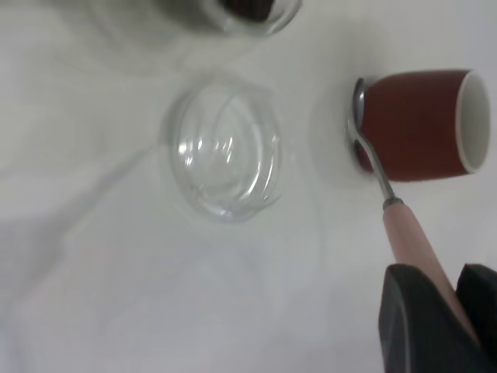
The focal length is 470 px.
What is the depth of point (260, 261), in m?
0.33
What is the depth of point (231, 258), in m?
0.31
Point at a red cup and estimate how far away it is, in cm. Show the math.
Position in the image: (427, 120)
Edge pixels: (422, 71), (429, 178)
Size in pixels = sqrt((429 - 422)**2 + (178 - 71)**2) = 107 px
True size ~ 8.7 cm
Depth = focal length * true size / size in pixels = 470 * 8.7 / 107 = 38.2 cm
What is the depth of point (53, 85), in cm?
22.6
